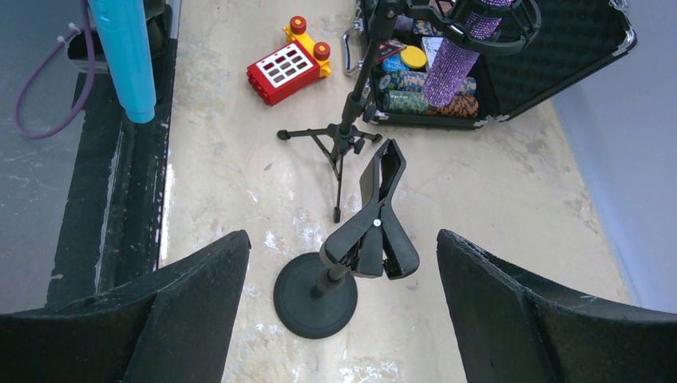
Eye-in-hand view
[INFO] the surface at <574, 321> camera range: 6.6cm
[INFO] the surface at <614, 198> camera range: 60.6cm
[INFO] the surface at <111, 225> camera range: 43.7cm
